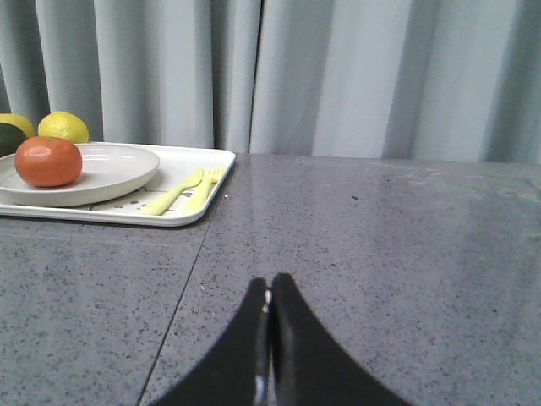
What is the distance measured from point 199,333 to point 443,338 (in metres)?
0.166

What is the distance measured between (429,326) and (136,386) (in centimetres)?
20.0

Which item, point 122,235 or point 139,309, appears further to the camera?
point 122,235

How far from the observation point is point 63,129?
601 mm

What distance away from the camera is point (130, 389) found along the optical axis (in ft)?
0.777

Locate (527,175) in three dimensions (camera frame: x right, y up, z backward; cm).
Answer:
(39.9, 2.7, -64.7)

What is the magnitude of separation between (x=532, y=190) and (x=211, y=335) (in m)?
0.512

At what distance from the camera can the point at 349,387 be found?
6.4cm

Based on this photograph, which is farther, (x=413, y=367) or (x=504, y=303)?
(x=504, y=303)

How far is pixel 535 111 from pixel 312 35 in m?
0.381

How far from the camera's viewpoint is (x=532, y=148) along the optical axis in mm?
699

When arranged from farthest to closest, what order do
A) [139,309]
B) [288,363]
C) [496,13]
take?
[496,13], [139,309], [288,363]

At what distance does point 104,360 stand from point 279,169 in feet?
1.347

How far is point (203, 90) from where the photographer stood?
677mm

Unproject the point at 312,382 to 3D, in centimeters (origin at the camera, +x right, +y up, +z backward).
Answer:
(0.7, -3.0, -6.6)

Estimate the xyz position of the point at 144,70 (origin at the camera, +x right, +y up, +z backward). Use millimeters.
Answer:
(-208, 206, -703)

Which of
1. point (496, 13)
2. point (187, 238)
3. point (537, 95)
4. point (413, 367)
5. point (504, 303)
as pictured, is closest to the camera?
point (413, 367)

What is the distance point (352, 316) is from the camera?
0.305 metres

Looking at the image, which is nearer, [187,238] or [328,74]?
[187,238]

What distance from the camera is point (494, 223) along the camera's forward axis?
1.541ft

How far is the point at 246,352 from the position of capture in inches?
3.01

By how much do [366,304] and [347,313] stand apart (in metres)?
0.020

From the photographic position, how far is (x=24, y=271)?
34.4cm
